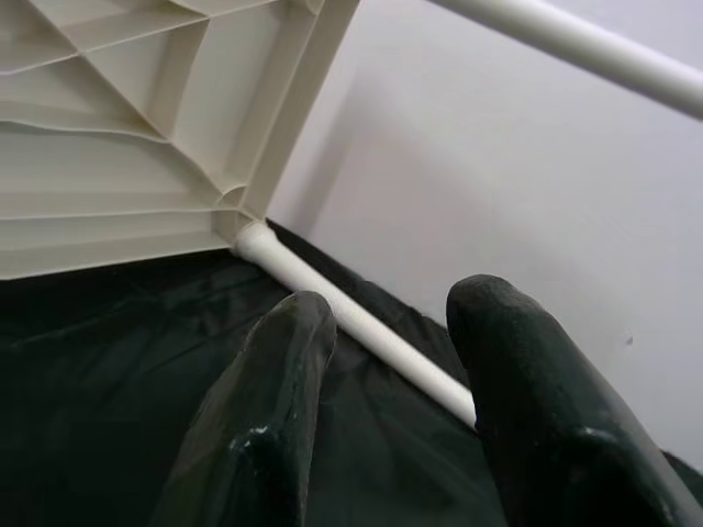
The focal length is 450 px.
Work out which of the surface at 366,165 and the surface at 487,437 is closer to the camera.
surface at 487,437
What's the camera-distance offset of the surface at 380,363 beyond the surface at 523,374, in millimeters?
404
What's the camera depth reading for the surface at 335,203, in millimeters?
589
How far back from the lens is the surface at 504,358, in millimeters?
70
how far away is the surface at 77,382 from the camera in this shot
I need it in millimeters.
262
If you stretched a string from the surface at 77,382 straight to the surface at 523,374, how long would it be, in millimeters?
277
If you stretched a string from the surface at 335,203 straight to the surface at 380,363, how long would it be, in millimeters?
225
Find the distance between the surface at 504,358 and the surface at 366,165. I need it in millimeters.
511
